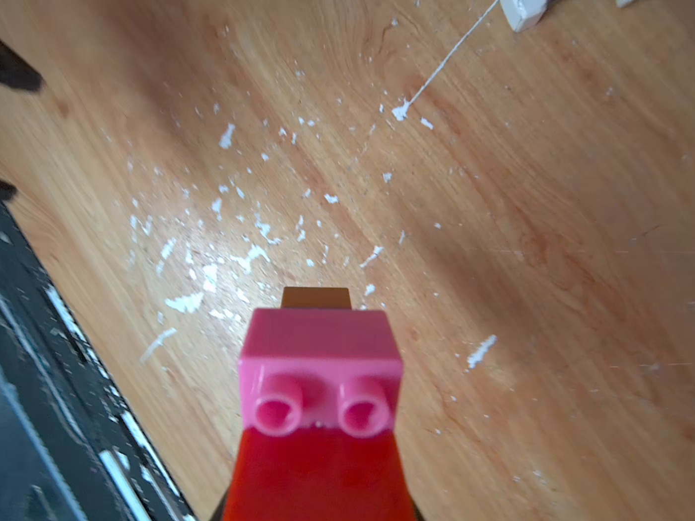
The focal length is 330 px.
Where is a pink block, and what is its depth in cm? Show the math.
Position in the image: (321, 362)
Edge pixels: (238, 371), (402, 374)
Size in the image = √((402 − 238)² + (374 − 371)²) = 164 px
Real size ≈ 3.4 cm
Depth = focal length × real size / size in the image = 330 × 3.4 / 164 = 6.8 cm
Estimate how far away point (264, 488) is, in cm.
6.3
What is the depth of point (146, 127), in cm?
29.7
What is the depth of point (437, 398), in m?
0.26
